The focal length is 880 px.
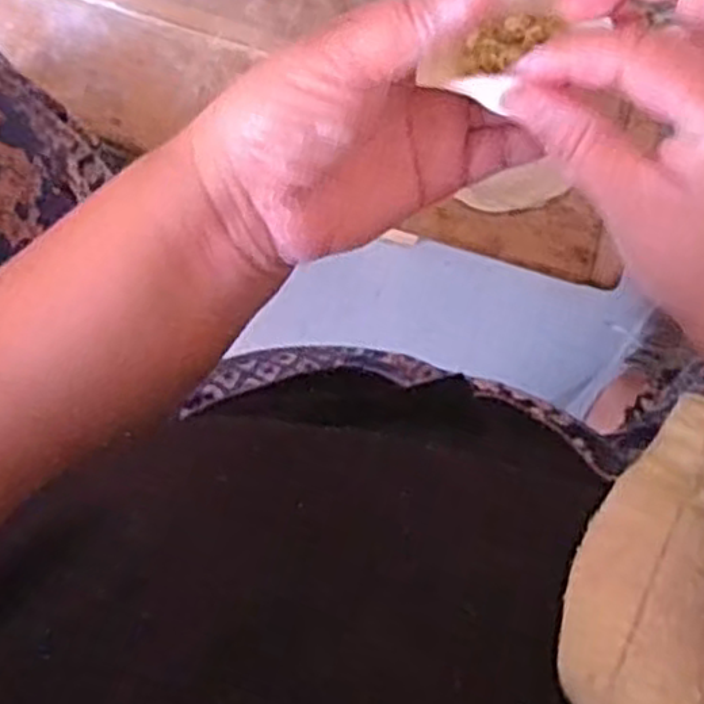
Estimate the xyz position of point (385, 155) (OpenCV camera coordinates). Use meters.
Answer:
(0.012, -0.072, 0.308)

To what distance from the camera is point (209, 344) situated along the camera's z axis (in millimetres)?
322

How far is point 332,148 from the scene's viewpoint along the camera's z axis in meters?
0.279

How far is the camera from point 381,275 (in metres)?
0.892

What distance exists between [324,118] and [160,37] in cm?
37.0

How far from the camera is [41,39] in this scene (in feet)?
1.879

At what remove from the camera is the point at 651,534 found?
0.900ft

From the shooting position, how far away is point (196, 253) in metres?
0.296

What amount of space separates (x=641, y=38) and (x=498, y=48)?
58 millimetres

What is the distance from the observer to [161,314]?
0.300 meters

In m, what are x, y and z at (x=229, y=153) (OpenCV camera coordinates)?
(-0.041, -0.067, 0.284)

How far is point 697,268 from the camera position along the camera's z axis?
27.4 centimetres

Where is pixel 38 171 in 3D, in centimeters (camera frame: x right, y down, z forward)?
(-16.0, -9.3, 43.6)

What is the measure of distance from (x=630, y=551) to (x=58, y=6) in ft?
1.686

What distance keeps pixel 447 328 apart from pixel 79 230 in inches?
25.23

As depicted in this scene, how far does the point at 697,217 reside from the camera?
10.48 inches

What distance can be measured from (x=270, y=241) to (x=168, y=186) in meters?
0.039
